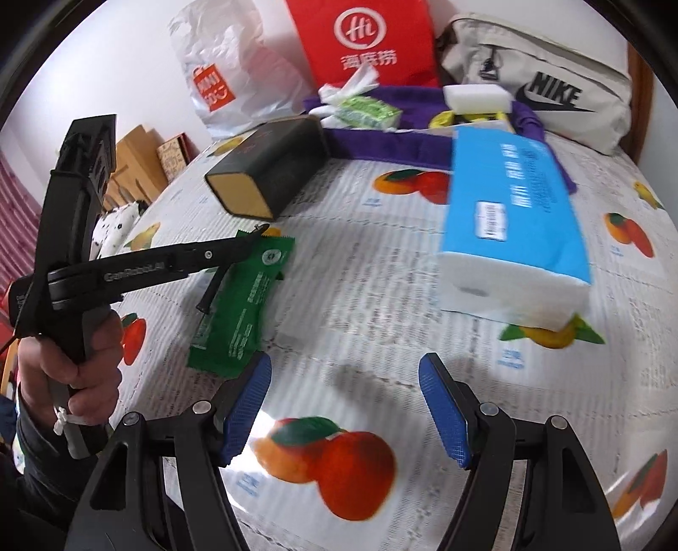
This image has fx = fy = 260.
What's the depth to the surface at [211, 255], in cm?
About 15.7 cm.

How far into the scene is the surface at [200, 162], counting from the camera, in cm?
That's 42.2 cm.

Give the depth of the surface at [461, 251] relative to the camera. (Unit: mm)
The surface at [461, 251] sits about 111 mm away.

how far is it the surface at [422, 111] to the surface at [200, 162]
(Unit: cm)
They're about 42.3 cm apart.

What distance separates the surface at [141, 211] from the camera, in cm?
Looks like 92.1 cm.

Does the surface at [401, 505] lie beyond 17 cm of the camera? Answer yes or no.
no

